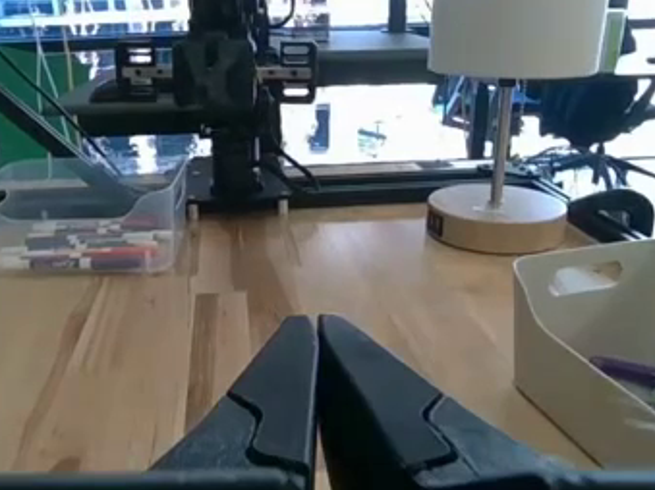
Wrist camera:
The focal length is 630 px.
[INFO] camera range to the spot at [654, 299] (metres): 0.469
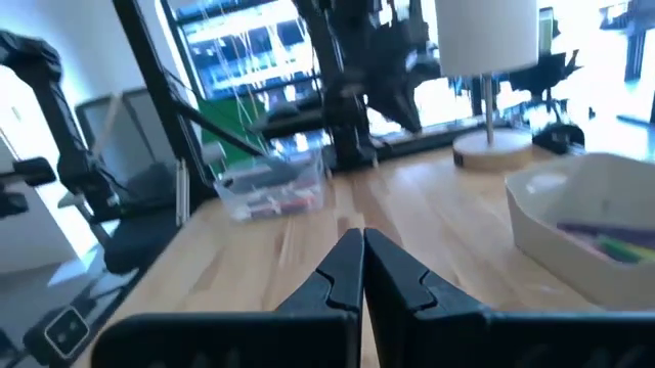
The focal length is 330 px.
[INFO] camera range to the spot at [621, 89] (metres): 3.203
